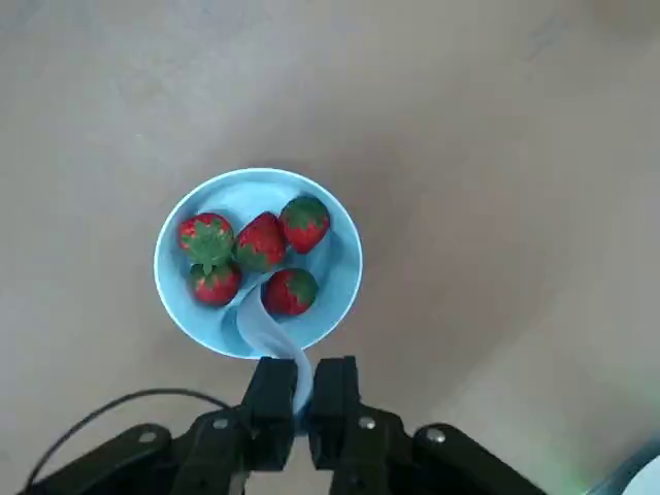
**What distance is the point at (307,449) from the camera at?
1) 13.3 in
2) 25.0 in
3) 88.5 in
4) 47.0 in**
1)

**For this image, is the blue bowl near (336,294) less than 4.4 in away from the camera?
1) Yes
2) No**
2)

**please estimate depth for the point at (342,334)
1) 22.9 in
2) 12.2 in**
2)

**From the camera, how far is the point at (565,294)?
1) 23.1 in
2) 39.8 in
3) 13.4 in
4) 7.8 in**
3)

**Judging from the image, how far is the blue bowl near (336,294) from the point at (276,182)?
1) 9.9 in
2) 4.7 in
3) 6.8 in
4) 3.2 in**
4)

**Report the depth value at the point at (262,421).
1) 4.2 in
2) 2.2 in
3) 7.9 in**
1)

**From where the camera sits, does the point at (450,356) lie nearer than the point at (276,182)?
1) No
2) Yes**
1)

